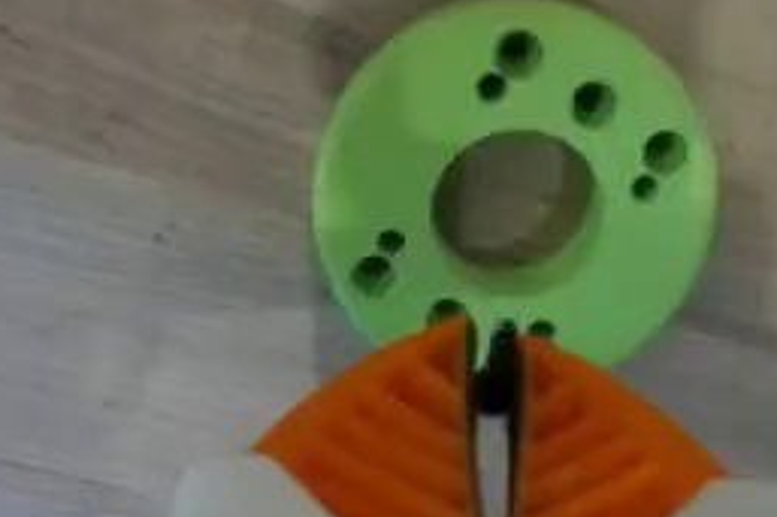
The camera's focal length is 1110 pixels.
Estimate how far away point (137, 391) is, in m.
0.27
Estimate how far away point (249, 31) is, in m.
0.24
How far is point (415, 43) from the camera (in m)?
0.22
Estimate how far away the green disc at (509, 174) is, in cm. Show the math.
True span ~ 8.5 cm
Edges: (319, 155), (713, 196)
Span in the image = sqrt((713 - 319)**2 + (196 - 155)**2) = 396 px
Depth = focal length * true span / span in the image = 1110 * 8.5 / 396 = 23.8 cm
